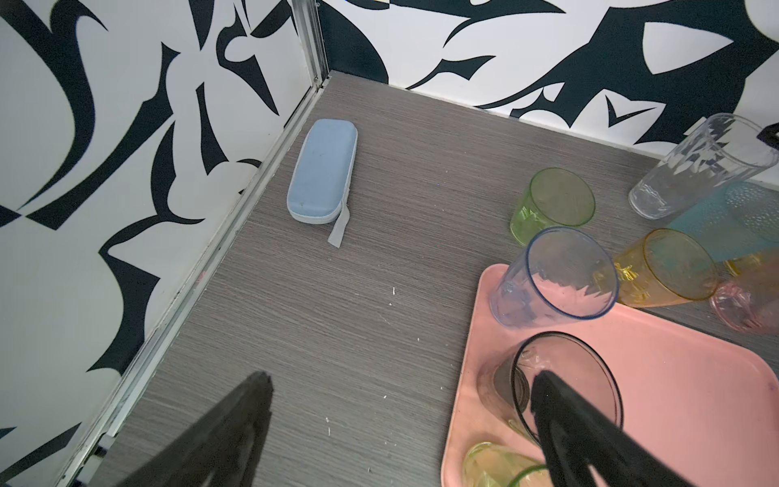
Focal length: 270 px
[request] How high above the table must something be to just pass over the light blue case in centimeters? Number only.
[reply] 4.2
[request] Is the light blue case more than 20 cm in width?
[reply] no
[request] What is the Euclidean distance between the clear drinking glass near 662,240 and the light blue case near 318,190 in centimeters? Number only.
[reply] 45.3
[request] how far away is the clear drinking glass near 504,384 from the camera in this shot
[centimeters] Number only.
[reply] 22.2
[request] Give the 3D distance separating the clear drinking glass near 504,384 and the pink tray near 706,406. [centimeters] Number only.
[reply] 32.1
